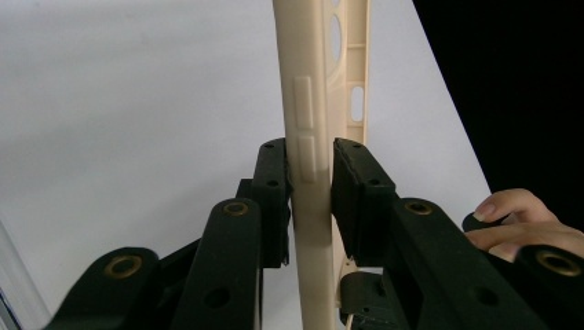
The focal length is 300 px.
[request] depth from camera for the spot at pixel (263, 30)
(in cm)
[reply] Around 29.1 cm
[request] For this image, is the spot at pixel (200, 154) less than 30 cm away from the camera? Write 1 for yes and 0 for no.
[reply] 1
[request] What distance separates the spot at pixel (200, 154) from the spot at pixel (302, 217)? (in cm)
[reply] Around 16.3 cm
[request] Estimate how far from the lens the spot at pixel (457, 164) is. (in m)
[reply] Around 0.464 m
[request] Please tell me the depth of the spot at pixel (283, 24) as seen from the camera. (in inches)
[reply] Around 3.0 in
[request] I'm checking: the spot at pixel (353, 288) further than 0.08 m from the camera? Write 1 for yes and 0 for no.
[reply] 1
